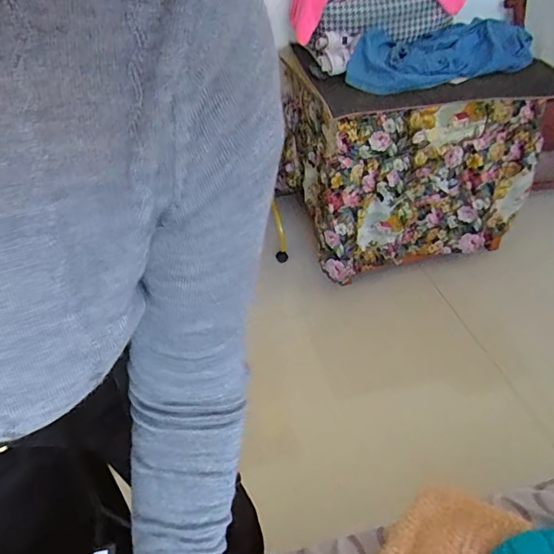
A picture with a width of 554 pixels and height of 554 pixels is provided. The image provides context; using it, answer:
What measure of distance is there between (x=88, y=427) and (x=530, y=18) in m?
2.533

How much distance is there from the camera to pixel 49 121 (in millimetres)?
175

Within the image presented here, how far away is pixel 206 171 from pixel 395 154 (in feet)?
4.258

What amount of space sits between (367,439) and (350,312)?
55.0 centimetres

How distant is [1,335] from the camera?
0.196 metres

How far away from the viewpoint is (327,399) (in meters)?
2.152

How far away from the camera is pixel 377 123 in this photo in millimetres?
1353

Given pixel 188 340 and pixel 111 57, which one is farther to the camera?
pixel 188 340

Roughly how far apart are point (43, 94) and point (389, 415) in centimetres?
194.9

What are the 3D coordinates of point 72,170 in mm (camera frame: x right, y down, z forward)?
(-82, -43, 186)

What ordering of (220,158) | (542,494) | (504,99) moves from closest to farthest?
1. (220,158)
2. (542,494)
3. (504,99)

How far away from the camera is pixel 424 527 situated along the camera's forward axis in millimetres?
627

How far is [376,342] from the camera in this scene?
6.507ft

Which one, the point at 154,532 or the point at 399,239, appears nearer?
the point at 154,532

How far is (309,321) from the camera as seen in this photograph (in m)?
2.236

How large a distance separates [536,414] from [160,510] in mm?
1304

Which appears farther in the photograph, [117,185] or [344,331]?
[344,331]

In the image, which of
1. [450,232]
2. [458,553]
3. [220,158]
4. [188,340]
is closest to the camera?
[220,158]

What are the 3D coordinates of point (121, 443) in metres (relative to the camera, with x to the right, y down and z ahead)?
(-0.227, 0.243, 0.676)

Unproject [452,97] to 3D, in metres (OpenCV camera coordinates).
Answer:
(0.550, -0.563, 1.453)

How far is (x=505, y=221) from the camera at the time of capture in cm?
168.2

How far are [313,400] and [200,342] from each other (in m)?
1.988

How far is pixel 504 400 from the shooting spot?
144.9 centimetres
